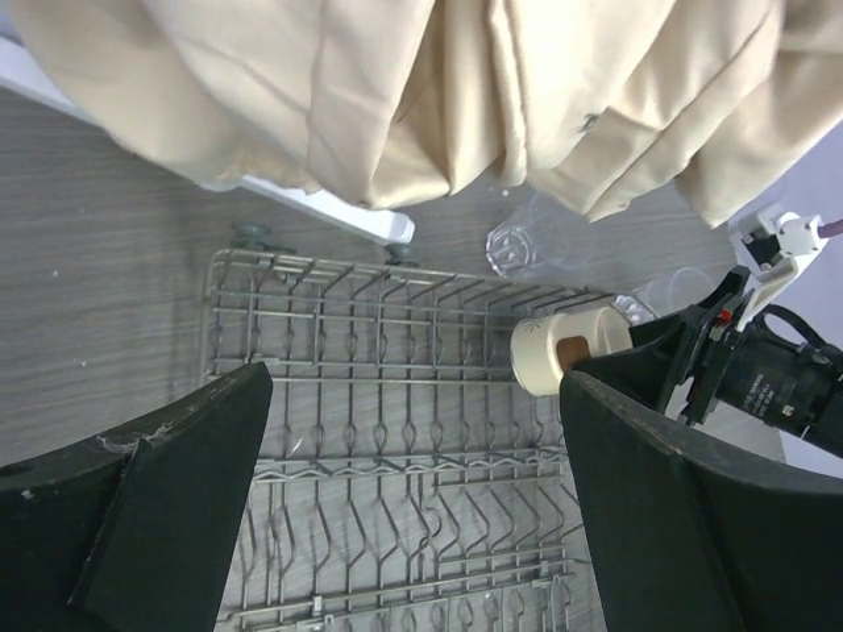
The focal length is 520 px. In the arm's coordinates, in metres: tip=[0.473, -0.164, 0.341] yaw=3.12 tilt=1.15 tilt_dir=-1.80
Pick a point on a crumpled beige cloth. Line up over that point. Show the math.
Crumpled beige cloth: at (395, 92)
Spot straight below the gripper: (259, 412)
Error right in the picture ≈ -0.019 m, ignoring height (the point only appears right of the landing spot because of the viewpoint)
Error up in the picture ≈ 0.068 m
Picture right, in the arm's axes = (cos(yaw), sin(yaw)) = (cos(3.12), sin(3.12)) = (-1.000, 0.022)
Picture up, in the arm's axes = (-sin(yaw), cos(yaw)) = (-0.022, -1.000)
Move = error right × picture right + error up × picture up = -0.019 × (-1.000, 0.022) + 0.068 × (-0.022, -1.000) = (0.018, -0.068) m
Goal = tip + move = (0.473, -0.164) + (0.018, -0.068) = (0.491, -0.232) m
Distance to move = √(0.018² + (-0.068)²) = 0.070 m
Lined up before the move (within 0.02 m)? 0.070 ≥ 0.02, so no
